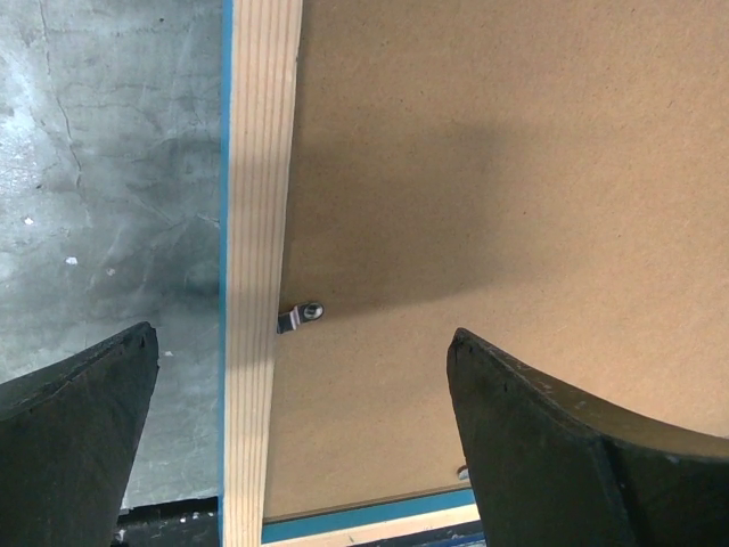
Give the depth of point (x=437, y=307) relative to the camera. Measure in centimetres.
17.9 centimetres
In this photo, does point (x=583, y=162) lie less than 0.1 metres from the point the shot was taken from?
no
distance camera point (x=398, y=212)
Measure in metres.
0.154 metres
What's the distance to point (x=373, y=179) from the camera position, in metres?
0.145 metres
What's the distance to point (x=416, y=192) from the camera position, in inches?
6.0 inches
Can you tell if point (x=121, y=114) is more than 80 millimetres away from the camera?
yes
